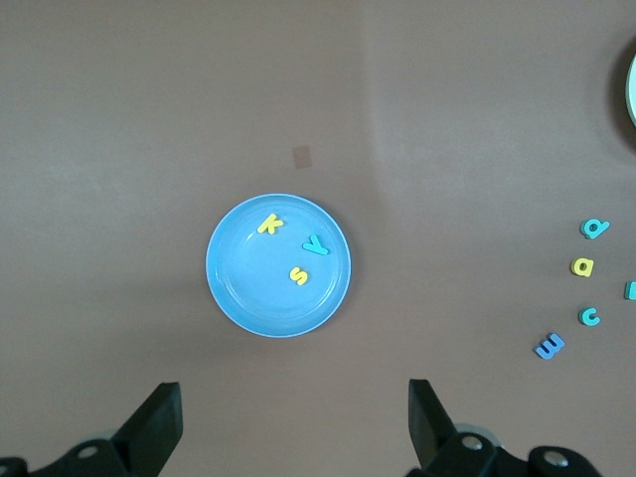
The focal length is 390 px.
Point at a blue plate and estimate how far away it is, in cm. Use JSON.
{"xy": [278, 265], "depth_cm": 54.2}
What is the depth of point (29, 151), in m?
0.547
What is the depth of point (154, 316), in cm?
56.0
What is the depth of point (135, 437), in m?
0.114
